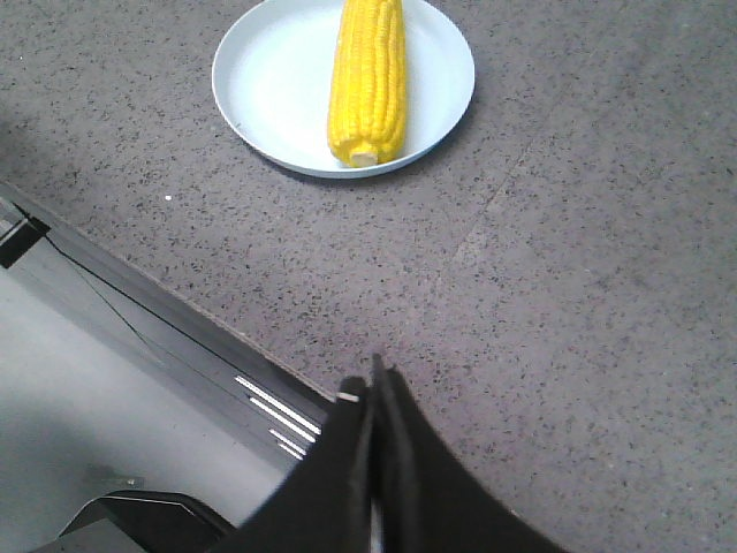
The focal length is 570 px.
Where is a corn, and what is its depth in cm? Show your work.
Position in the image: (366, 118)
Edge pixels: (332, 83), (405, 83)
Size in the image = 405 − 332 = 73 px
Real size ≈ 4.8 cm
Depth = focal length × real size / size in the image = 570 × 4.8 / 73 = 37.5 cm
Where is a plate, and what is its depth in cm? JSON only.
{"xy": [272, 66], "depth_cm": 42.4}
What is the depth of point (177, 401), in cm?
122.9
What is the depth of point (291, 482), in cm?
7.6
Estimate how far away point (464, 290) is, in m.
0.34
